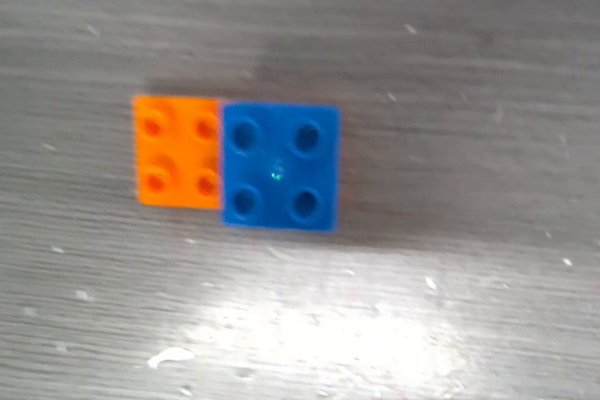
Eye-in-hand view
### To grasp the blue square at (282, 166), what opening width is needed?
About 3.1 cm.

### What depth does the camera see the orange square at (177, 152) at?
About 14.1 cm.

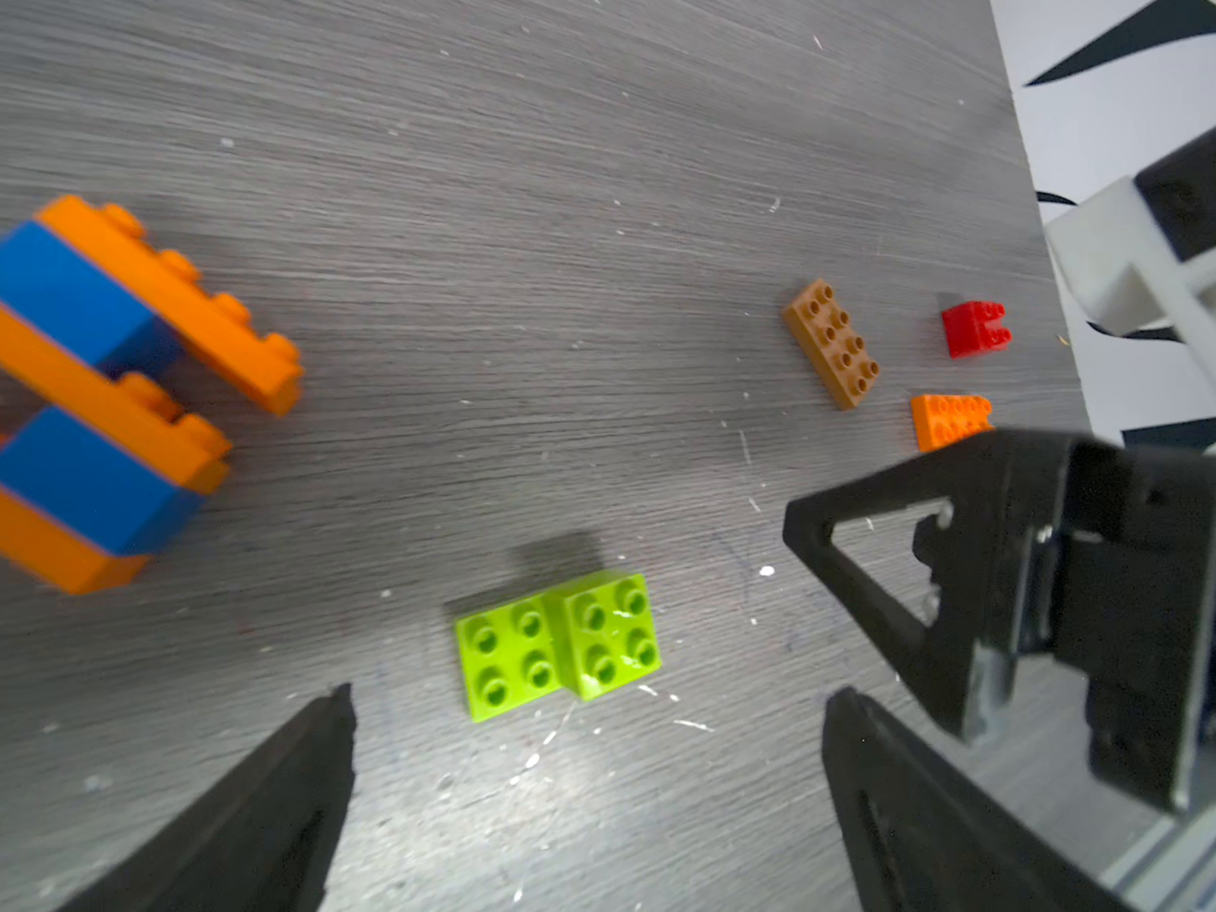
### What depth does the camera see the small red brick at (976, 329) at?
About 33.4 cm.

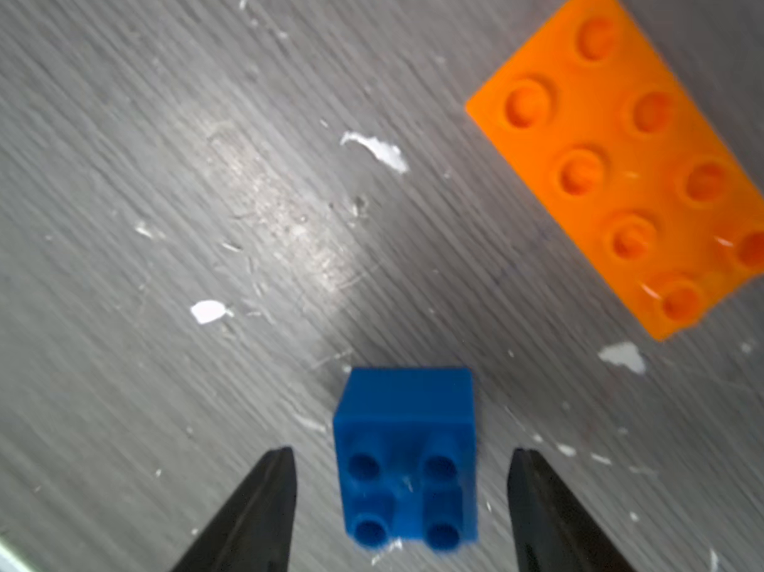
### What depth does the camera see the orange brick at (631, 156) at?
About 7.8 cm.

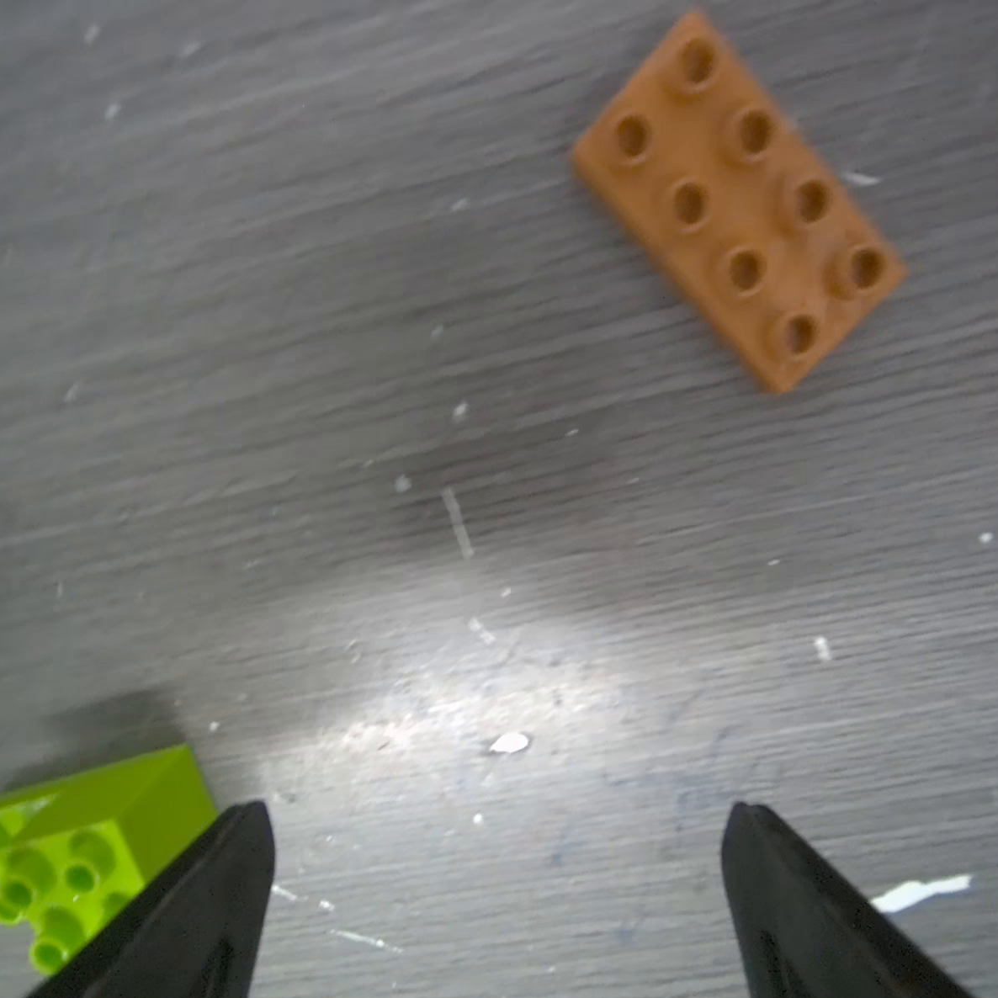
### What depth does the camera see the brown brick at?
About 10.8 cm.

